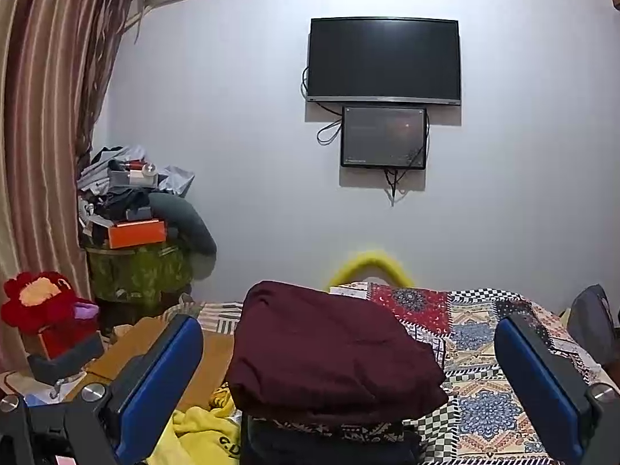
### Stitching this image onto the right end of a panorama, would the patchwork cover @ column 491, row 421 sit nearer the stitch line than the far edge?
No.

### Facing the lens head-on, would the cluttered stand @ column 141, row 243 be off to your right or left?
Right.

